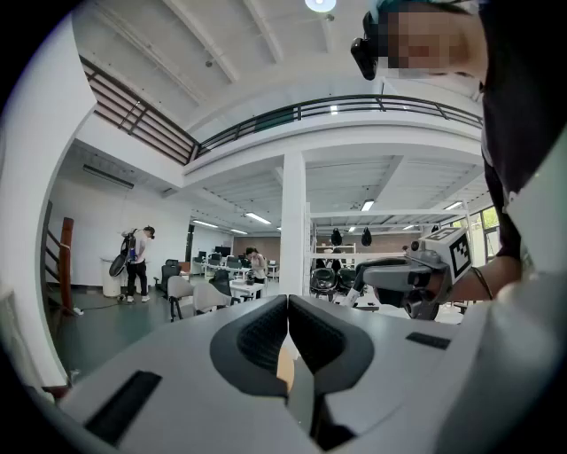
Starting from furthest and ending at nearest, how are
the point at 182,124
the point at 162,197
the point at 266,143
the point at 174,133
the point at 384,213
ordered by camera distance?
the point at 182,124 > the point at 162,197 > the point at 174,133 > the point at 266,143 > the point at 384,213

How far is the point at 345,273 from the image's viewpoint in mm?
1402

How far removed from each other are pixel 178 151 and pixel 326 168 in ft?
10.425

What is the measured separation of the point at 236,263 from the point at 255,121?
4.453 m

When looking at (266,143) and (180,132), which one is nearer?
(266,143)

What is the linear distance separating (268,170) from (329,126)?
1.265 m

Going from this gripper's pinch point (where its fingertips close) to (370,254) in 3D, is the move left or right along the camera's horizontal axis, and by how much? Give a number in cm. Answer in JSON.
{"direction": "right", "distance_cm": 83.8}

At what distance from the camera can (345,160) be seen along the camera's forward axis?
6.329 ft

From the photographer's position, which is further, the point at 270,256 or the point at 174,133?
the point at 270,256

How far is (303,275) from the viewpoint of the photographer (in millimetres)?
1343

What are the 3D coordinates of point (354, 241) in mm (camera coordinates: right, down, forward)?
(2802, 543, 5031)

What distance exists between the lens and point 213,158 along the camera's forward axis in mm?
1978

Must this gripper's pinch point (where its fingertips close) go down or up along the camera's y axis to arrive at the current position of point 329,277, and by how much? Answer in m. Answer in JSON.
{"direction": "down", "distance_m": 0.475}

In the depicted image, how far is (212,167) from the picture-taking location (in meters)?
2.055

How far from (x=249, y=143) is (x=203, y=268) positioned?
5.619m

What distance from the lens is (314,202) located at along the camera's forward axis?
352.9cm

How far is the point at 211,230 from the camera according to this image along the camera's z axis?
519.3 centimetres

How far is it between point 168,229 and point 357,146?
4.535m

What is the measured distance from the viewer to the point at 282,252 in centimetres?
138.9

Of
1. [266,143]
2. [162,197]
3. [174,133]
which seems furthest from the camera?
[162,197]

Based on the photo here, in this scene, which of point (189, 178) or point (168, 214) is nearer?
point (189, 178)

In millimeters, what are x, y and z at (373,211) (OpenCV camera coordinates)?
(914, -174, 1239)

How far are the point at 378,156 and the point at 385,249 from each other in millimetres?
4206

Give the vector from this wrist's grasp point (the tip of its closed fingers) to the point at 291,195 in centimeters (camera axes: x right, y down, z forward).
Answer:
(6.6, -41.8, 135.2)

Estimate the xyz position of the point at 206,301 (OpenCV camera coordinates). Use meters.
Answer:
(-0.845, 0.786, 1.219)

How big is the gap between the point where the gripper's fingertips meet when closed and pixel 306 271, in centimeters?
130.2

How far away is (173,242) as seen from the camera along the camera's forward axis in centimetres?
313.4
